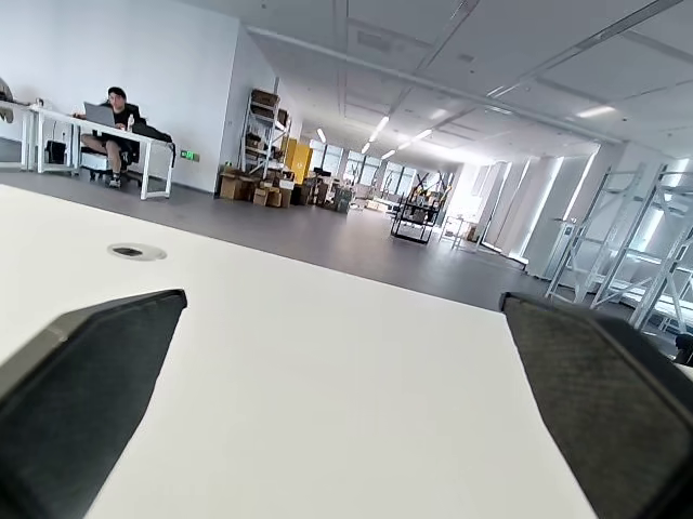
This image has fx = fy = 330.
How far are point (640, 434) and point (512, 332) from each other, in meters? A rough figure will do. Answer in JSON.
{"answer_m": 0.04}
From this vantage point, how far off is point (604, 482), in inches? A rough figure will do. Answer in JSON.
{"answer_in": 2}
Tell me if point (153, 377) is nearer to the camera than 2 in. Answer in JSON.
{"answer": false}
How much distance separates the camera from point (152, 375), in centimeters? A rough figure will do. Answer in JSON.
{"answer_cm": 8}
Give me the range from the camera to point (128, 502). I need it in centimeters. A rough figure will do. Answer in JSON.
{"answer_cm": 12}
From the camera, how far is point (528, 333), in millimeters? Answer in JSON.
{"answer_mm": 83}
